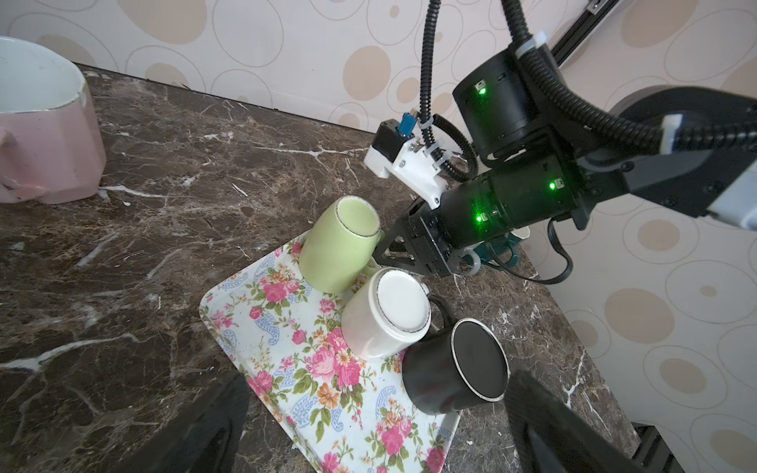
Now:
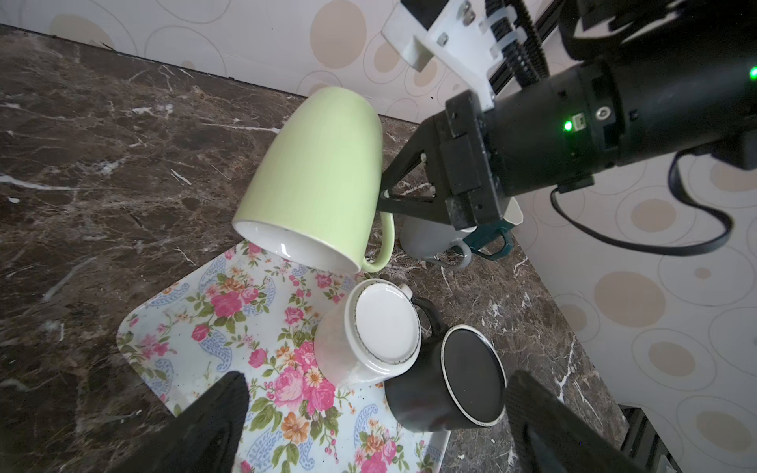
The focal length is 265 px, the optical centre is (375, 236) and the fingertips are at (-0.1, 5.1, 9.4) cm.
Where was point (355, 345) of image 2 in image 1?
[378, 315]
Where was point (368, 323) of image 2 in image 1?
[387, 299]
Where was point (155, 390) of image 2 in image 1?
[225, 350]
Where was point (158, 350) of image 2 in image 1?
[225, 323]
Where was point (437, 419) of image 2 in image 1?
[447, 398]
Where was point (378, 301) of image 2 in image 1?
[396, 283]
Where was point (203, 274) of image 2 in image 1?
[258, 267]
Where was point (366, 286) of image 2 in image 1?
[386, 272]
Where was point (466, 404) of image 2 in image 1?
[472, 380]
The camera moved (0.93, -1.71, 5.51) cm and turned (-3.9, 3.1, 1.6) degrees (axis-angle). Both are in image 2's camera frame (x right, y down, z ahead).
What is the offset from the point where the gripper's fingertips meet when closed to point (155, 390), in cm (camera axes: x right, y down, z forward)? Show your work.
In image 1: (225, 350)
Lens distortion: small
Without the rotation = (225, 350) rotated by (3.9, -3.1, -1.6) degrees = (213, 337)
Parallax in x = 213 - 155 = 58 px
Pixels from centre = 213 - 375 = -162 px
Depth = (focal length * move right - pixels from centre * move ahead) / parallax = (265 * 0.93 - (-162) * 5.51) / 58 = (246.45 - (-892.62)) / 58 = 1139.07 / 58 = 19.6 cm
Right of the camera ≈ -16.3 cm
Down from the camera ≈ 10.6 cm
Offset = (right, down, depth) - fingertips = (-16.3, 10.6, 19.6) - (-0.1, 5.1, 9.4) = (-16.2, 5.5, 10.2) cm
Would closing now pinch that exact spot? no
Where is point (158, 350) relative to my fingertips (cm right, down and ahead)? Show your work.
In image 1: (225, 323)
Lens distortion: small
Without the rotation = (225, 323) rotated by (3.9, -3.1, -1.6) degrees = (211, 310)
Parallax in x = 211 - 158 = 53 px
Pixels from centre = 211 - 375 = -164 px
Depth = (focal length * move right - pixels from centre * move ahead) / parallax = (265 * 0.93 - (-164) * 5.51) / 53 = (246.45 - (-903.64)) / 53 = 1150.09 / 53 = 21.7 cm
Right of the camera ≈ -17.8 cm
Down from the camera ≈ 8.7 cm
Offset = (right, down, depth) - fingertips = (-17.8, 8.7, 21.7) - (-0.1, 5.1, 9.4) = (-17.7, 3.6, 12.3) cm
Would closing now pinch that exact spot? no
